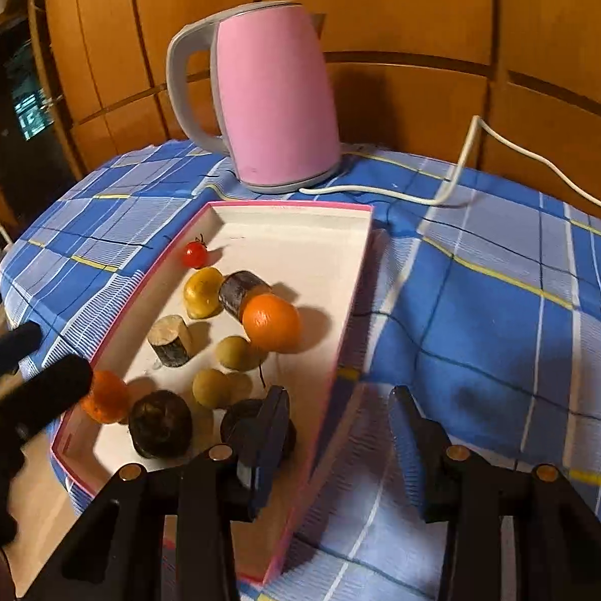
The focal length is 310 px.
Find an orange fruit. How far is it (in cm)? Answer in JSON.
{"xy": [270, 321], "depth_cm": 19.2}
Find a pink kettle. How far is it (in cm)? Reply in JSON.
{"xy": [273, 98], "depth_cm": 27.1}
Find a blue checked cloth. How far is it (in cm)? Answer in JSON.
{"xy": [520, 321], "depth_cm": 22.8}
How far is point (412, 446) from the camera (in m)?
0.083
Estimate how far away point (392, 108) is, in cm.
39.3
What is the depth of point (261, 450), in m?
0.079
